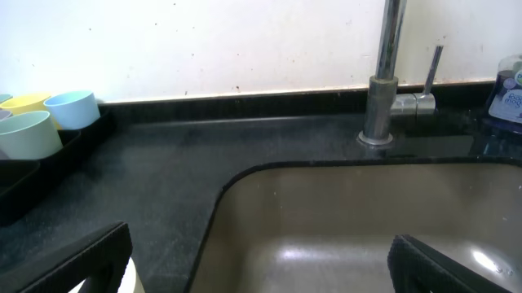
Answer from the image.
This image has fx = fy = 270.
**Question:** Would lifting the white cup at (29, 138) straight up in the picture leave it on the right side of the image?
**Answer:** no

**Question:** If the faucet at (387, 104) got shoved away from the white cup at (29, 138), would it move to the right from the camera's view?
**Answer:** yes

